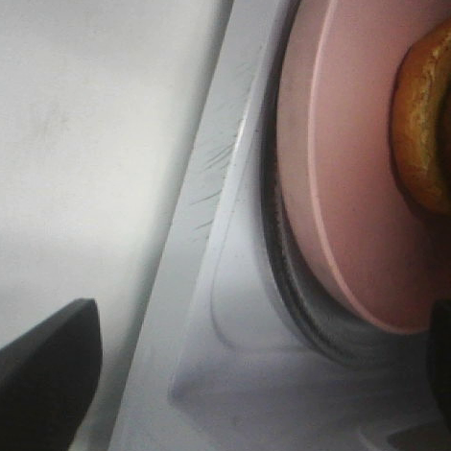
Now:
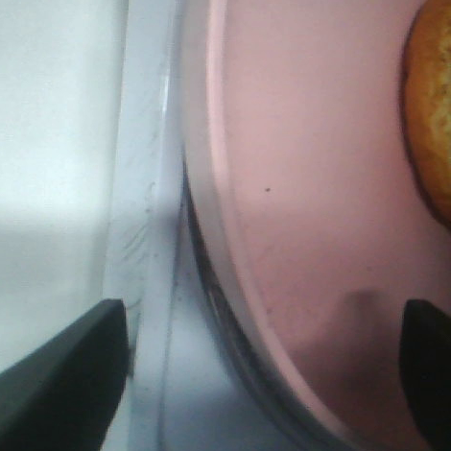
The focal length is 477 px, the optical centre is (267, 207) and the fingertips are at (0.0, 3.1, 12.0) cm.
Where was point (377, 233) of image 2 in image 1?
[362, 186]
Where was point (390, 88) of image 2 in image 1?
[386, 93]
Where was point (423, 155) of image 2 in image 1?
[400, 139]
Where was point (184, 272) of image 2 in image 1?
[244, 183]
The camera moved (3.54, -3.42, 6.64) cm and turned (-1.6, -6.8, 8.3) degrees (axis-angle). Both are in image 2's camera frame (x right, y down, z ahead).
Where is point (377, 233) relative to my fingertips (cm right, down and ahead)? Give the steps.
Match in image 1: (362, 186)
Lens distortion: small
With the camera's turn undone = (362, 186) rotated by (1.6, 6.8, -8.3) degrees = (417, 154)
Parallax in y = 154 - 233 = -79 px
Pixels from centre = 154 - 207 = -53 px
Depth = (focal length × move down - pixels from centre × move ahead) / parallax = (477 × (-3.42) - (-53) × 6.64) / (-79) = (-1631.34 - (-351.92)) / (-79) = -1279.42 / (-79) = 16.2 cm
Right of the camera = (x - centre x) × depth / focal length = (377 - 267) × 16.2 / 477 = 3.7 cm
Down from the camera = (y - centre y) × depth / focal length = (233 - 207) × 16.2 / 477 = 0.9 cm
Offset = (right, down, depth) - fingertips = (3.7, 0.9, 16.2) - (0.0, 3.1, 12.0) = (3.7, -2.2, 4.2) cm
Would the fingertips close on that exact spot? no
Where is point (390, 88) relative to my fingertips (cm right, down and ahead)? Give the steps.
Match in image 1: (386, 93)
Lens distortion: small
With the camera's turn undone = (386, 93) rotated by (1.6, 6.8, -8.3) degrees = (429, 54)
Parallax in x = 429 - 390 = 39 px
Pixels from centre = 429 - 267 = 162 px
Depth = (focal length × move right - pixels from centre × move ahead) / parallax = (477 × 3.54 - 162 × 6.64) / 39 = (1688.58 - 1075.68) / 39 = 612.9 / 39 = 15.7 cm
Right of the camera = (x - centre x) × depth / focal length = (390 - 267) × 15.7 / 477 = 4.0 cm
Down from the camera = (y - centre y) × depth / focal length = (88 - 207) × 15.7 / 477 = -3.9 cm
Offset = (right, down, depth) - fingertips = (4.0, -3.9, 15.7) - (0.0, 3.1, 12.0) = (4.0, -7.0, 3.7) cm
Would the fingertips close on that exact spot? no
